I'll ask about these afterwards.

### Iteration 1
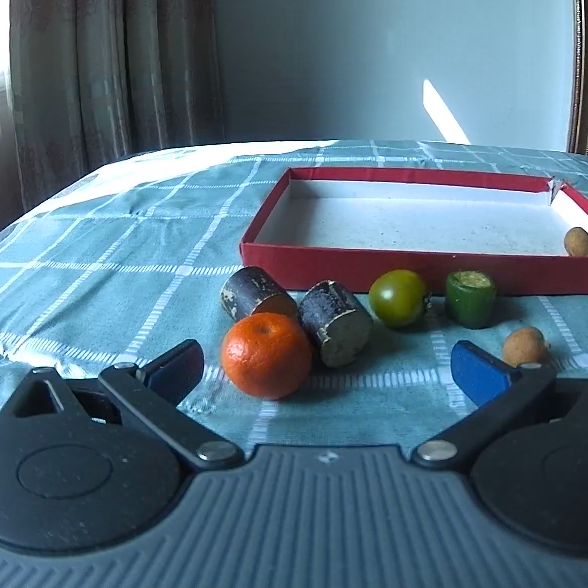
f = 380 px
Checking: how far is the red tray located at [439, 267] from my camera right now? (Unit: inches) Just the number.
9.0
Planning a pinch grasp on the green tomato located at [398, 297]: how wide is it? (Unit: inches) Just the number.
1.3

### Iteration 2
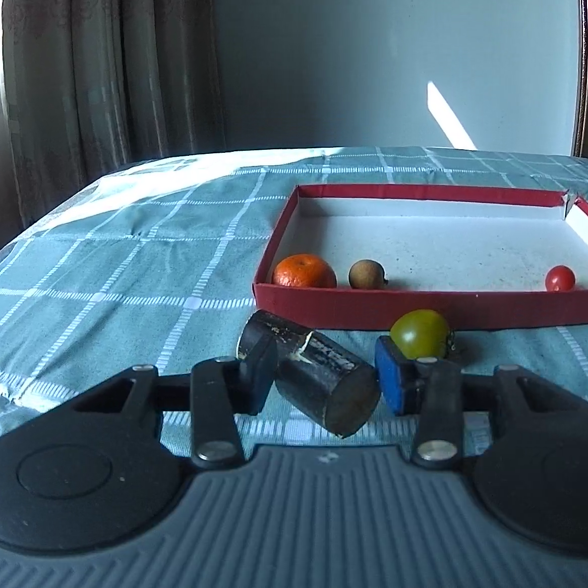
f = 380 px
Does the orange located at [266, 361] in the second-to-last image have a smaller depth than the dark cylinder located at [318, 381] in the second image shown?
Nope

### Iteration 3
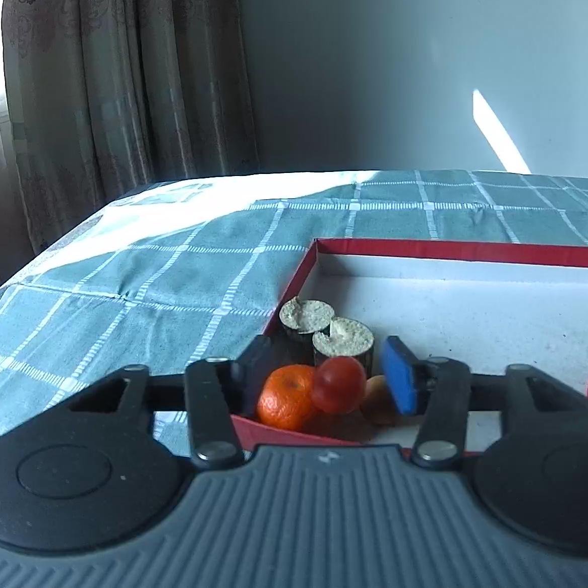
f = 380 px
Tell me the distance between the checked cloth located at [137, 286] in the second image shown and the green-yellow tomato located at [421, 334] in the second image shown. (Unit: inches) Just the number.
9.1
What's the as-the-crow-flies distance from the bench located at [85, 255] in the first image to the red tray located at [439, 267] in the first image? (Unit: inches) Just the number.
12.0
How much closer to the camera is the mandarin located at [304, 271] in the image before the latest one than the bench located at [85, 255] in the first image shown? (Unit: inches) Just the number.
2.3
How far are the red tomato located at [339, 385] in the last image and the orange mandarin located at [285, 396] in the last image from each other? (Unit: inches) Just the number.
1.1
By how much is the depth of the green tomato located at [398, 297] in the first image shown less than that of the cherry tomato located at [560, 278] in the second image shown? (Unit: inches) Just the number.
1.5
